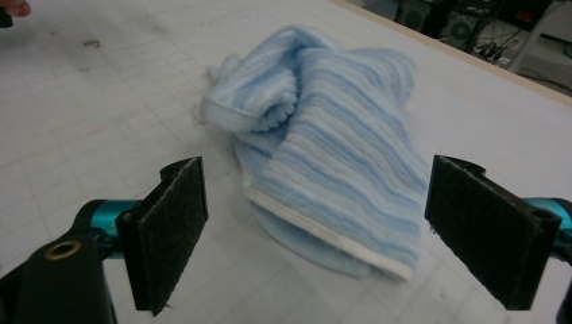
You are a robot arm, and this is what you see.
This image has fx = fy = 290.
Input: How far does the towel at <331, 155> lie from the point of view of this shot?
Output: That's 16.7 centimeters.
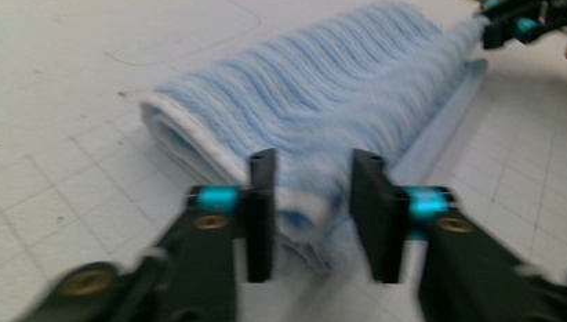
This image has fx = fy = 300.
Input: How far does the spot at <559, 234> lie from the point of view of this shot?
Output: That's 16.5 centimeters.
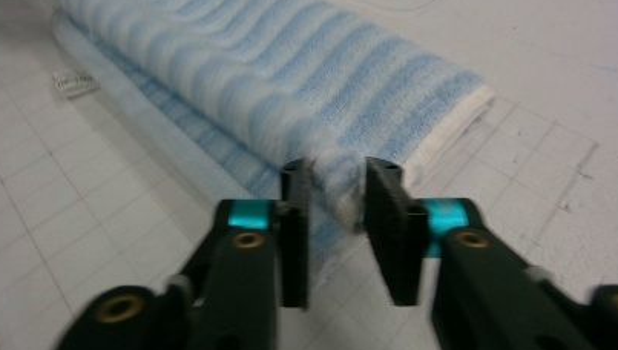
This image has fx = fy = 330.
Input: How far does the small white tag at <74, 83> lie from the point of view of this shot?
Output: That's 20.1 centimeters.
